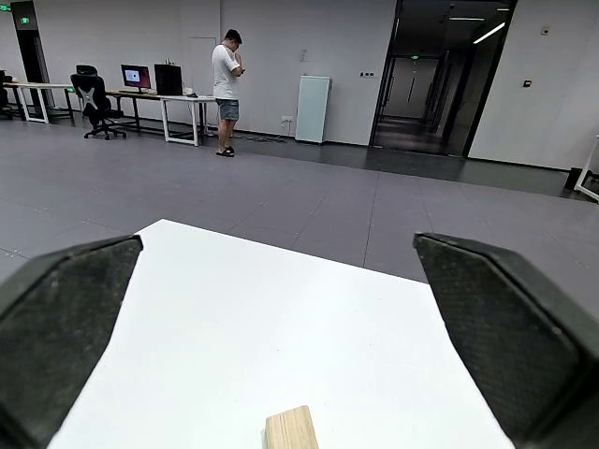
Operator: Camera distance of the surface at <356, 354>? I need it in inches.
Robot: Around 12.6 in.
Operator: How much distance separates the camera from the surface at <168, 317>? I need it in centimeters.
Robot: Around 35.2 cm.
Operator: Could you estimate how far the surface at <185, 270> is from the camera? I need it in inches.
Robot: Around 17.6 in.
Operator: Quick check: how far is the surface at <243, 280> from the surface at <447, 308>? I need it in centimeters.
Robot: Around 37.9 cm.
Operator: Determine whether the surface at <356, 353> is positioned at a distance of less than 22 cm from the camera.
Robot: No.
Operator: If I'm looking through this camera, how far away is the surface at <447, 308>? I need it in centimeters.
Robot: Around 8.0 cm.
